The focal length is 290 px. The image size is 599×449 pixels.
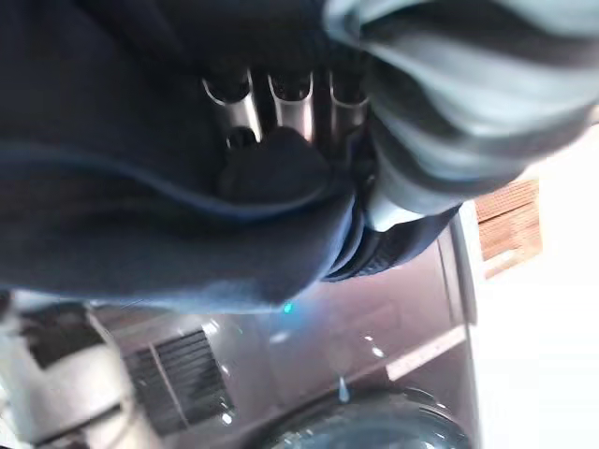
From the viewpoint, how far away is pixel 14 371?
0.163 metres

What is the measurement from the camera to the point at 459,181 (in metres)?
0.066

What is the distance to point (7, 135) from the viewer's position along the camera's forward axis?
0.076 metres

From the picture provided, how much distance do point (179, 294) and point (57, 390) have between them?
0.170 meters

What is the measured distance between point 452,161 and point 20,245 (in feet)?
0.359

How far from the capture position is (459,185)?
6.7 cm

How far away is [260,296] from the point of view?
0.238 feet

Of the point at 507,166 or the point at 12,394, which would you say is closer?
the point at 507,166

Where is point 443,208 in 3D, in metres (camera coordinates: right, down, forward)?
(0.035, -0.008, 0.074)

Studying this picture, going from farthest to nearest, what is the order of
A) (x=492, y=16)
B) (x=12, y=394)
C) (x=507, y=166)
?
(x=12, y=394) > (x=507, y=166) > (x=492, y=16)

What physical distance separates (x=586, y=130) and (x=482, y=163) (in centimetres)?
1.8

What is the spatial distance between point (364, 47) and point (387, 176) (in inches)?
1.20

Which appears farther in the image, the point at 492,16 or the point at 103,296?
the point at 103,296

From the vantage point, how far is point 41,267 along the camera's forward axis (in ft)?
0.235

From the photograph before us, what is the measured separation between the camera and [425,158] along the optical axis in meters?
0.063

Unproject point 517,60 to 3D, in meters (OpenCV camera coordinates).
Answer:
(0.029, -0.025, 0.040)

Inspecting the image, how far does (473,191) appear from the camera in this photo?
67 mm

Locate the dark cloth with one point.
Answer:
[141, 206]
